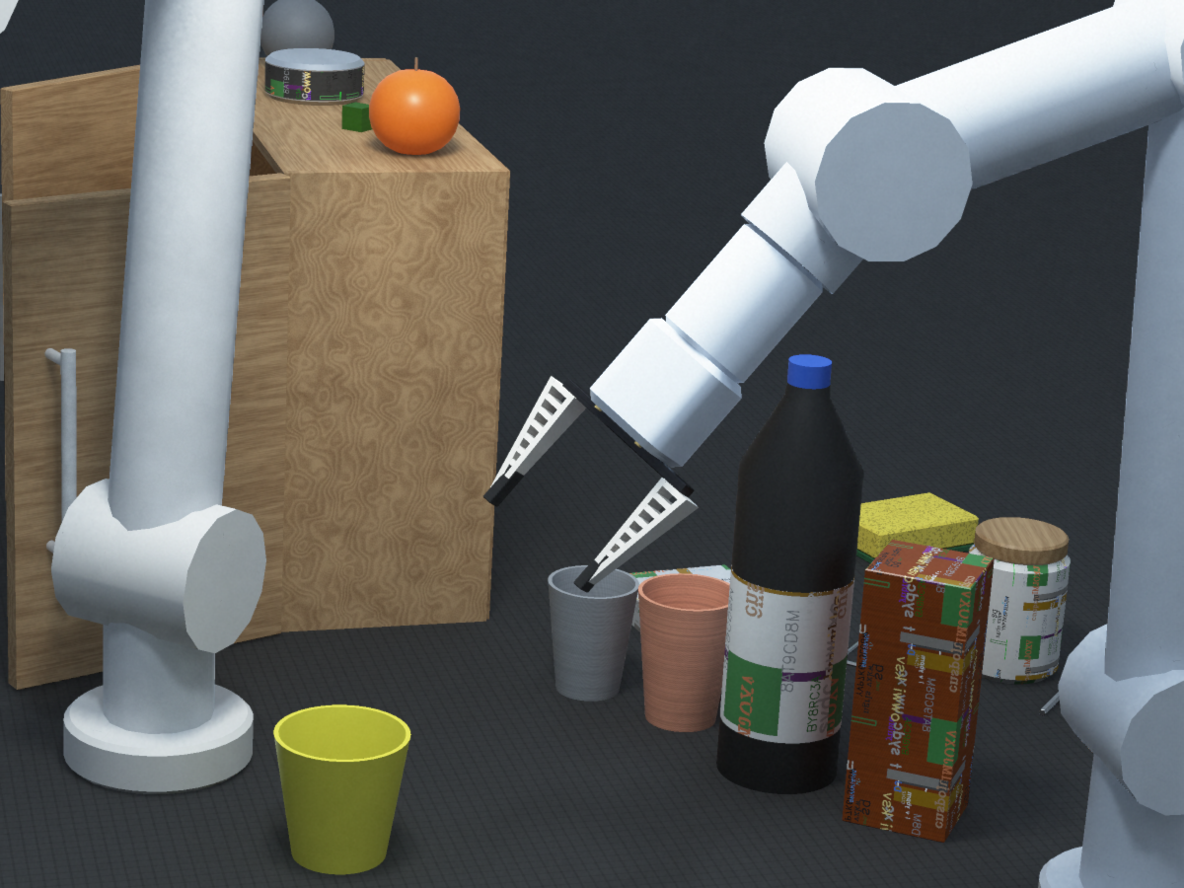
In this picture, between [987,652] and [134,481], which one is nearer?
[134,481]

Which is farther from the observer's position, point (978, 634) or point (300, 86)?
point (300, 86)

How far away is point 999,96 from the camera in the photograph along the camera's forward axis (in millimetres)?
1563

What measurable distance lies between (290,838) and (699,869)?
0.900 ft

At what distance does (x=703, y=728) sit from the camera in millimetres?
2062

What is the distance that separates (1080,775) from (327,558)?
0.616 metres

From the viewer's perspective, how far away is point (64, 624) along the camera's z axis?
2.065 metres

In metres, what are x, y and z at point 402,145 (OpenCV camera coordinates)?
(-0.149, -0.234, 2.145)

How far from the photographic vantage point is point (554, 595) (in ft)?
6.835

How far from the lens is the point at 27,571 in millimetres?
2033

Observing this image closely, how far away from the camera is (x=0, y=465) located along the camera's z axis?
254.6cm

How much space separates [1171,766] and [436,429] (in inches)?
28.10

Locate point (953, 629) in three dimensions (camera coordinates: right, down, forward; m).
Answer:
(0.245, 0.126, 1.856)

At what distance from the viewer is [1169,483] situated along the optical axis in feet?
5.446

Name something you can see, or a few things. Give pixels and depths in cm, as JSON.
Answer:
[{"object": "bottle", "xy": [790, 593], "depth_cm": 191.5}]

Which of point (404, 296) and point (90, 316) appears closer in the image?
point (90, 316)

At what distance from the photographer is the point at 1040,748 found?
6.774 ft

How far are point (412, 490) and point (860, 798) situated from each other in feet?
1.573
